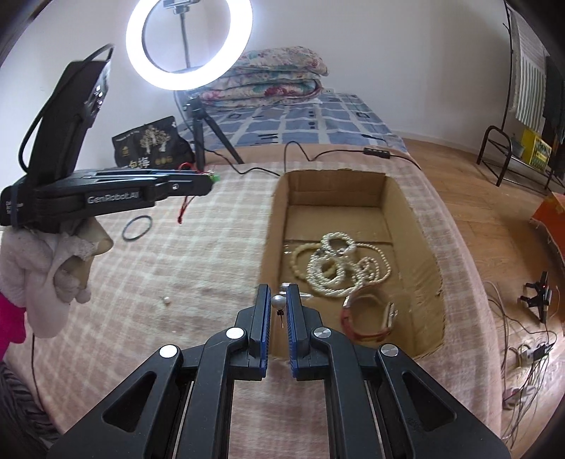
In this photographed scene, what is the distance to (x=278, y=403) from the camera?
15.8 centimetres

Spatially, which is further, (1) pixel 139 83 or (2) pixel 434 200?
(1) pixel 139 83

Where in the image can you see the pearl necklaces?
[338, 264]

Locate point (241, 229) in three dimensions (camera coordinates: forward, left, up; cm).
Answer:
(32.7, 5.7, 0.8)

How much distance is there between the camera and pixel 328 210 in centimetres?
32.9

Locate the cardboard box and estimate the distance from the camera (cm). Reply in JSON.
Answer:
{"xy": [399, 215], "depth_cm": 25.9}

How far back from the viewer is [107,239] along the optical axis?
12.7cm

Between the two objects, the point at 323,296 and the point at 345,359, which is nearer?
the point at 345,359

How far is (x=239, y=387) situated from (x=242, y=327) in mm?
144

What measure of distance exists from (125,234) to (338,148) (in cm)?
52.0

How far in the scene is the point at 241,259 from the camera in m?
0.28

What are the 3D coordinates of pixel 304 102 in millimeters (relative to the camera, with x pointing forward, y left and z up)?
(963, -135, 678)

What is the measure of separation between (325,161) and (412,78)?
1404 millimetres

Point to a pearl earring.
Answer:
(277, 300)

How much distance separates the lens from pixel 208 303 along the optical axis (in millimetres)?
242

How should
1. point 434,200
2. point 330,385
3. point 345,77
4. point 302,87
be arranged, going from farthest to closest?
point 345,77
point 302,87
point 434,200
point 330,385

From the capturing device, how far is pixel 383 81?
111.5 cm

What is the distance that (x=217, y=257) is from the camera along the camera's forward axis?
29.2 cm

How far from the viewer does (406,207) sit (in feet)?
0.80

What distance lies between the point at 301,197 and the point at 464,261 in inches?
10.68
